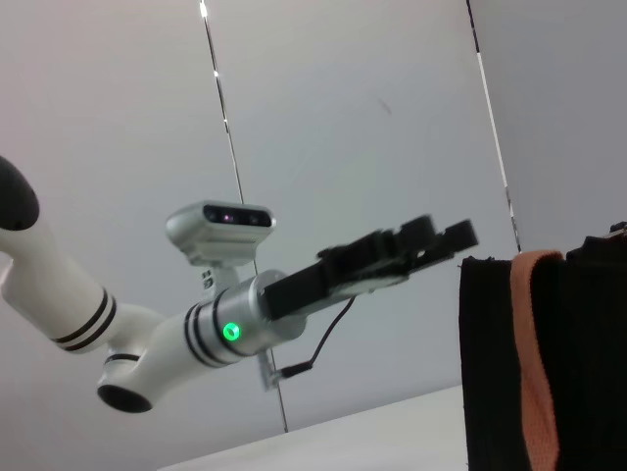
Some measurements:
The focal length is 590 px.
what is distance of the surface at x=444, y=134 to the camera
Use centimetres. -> 87.9
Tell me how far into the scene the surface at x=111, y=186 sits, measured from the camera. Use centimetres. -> 79.5
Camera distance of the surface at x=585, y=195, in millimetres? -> 769
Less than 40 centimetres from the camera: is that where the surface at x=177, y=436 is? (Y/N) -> N
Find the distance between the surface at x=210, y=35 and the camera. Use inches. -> 32.6
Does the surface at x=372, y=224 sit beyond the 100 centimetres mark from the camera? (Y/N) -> N
